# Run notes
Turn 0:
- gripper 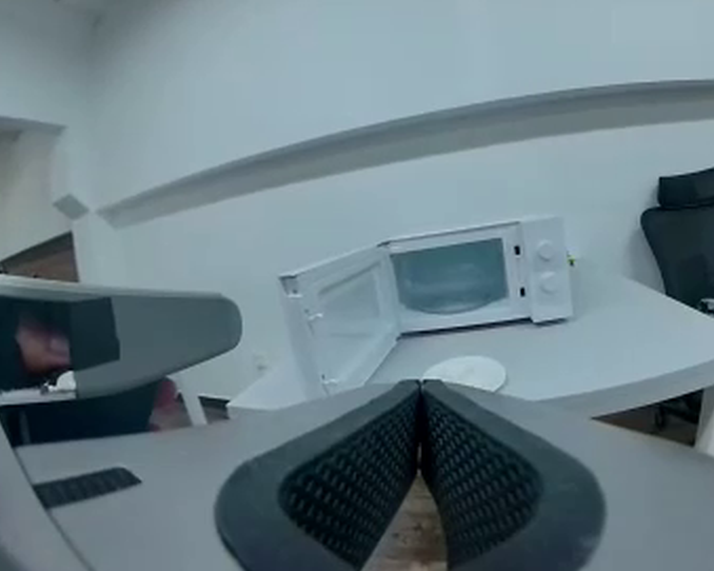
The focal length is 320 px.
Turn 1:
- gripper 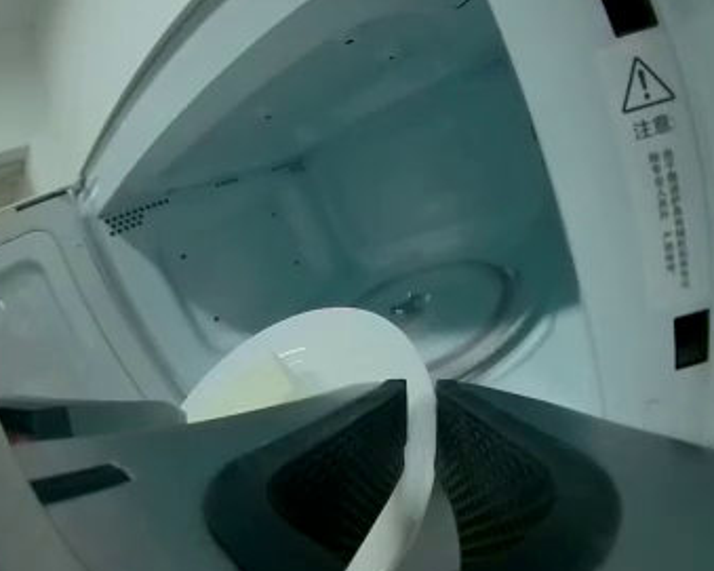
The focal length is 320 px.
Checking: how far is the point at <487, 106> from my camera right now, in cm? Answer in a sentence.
From where the picture was taken, the point at <487, 106> is about 26.5 centimetres away.
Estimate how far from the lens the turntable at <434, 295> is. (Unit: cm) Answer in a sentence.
The distance from the camera to the turntable at <434, 295> comes out to 27.5 centimetres.
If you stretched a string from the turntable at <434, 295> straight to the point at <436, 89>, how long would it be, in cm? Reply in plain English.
Straight-line distance, the turntable at <434, 295> to the point at <436, 89>: 21.0 centimetres.
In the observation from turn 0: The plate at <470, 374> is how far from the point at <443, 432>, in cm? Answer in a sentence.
In the real scene, the point at <443, 432> and the plate at <470, 374> are separated by 50.8 centimetres, point to point.
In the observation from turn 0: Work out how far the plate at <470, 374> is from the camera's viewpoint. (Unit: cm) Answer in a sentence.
Relative to the camera, the plate at <470, 374> sits at a depth of 55.7 centimetres.
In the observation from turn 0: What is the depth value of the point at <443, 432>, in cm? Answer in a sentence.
The picture puts the point at <443, 432> at a depth of 9.5 centimetres.
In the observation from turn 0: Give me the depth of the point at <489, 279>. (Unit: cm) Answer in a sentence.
The distance from the camera to the point at <489, 279> is 95.3 centimetres.
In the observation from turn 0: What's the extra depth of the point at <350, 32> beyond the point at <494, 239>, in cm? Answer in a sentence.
With the point at <494, 239> set to zero depth, the point at <350, 32> sits at 48.4 centimetres.
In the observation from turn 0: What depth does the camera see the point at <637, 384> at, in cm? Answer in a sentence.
In camera coordinates, the point at <637, 384> has a depth of 37.7 centimetres.
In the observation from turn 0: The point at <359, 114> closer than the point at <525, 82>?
No.
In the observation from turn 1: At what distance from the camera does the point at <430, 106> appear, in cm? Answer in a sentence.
The distance from the camera to the point at <430, 106> is 29.2 centimetres.
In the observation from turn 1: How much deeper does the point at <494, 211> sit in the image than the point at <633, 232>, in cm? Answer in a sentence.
Measured from the camera, the point at <494, 211> sits behind the point at <633, 232> by 26.0 centimetres.
